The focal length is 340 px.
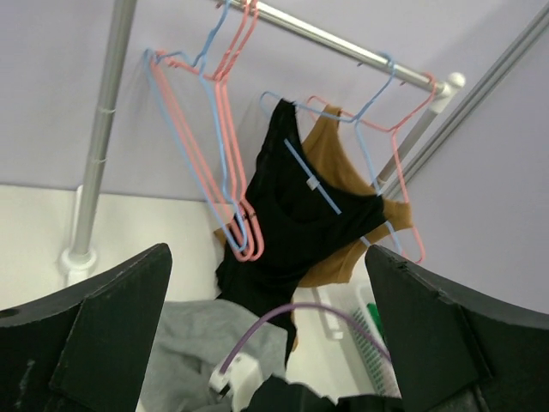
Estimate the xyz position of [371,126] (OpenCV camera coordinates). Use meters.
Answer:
(0.240, -0.208, 0.842)

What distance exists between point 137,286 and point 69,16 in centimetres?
54.1

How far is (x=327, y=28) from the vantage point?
0.62m

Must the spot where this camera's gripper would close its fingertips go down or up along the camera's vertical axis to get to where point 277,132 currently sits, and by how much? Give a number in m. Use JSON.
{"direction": "up", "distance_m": 0.161}

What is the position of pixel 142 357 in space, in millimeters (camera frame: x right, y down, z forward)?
(-46, 52, 116)

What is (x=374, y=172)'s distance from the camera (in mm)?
1004

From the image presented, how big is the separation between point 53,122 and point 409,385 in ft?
2.25

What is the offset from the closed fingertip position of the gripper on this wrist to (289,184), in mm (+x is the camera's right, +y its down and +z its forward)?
(28, -66, 482)

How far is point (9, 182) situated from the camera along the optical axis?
2.138 ft

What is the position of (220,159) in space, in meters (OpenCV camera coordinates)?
(-0.129, -0.116, 0.776)

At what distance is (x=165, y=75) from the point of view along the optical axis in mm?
590

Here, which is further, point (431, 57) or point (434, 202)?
point (434, 202)

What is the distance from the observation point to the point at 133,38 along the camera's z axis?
526 mm

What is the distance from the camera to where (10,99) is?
1.778ft

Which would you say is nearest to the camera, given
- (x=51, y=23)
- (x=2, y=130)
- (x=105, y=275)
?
(x=105, y=275)

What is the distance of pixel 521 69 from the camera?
79.5 cm

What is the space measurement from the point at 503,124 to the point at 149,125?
83.2 centimetres

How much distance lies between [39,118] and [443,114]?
3.065ft

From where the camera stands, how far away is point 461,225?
2.941 feet

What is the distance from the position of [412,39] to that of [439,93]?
0.801 ft

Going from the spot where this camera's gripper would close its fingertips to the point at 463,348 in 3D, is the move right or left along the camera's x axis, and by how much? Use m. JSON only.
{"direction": "right", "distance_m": 0.045}

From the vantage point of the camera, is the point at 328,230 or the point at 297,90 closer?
the point at 328,230

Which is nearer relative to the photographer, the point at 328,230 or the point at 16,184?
the point at 328,230

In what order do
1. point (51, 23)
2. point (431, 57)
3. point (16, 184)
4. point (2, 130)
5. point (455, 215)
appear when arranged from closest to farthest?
point (51, 23) < point (2, 130) < point (16, 184) < point (431, 57) < point (455, 215)

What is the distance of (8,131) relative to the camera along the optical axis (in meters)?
0.58

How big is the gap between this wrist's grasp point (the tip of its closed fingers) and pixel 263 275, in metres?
0.54

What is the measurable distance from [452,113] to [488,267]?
1.377ft
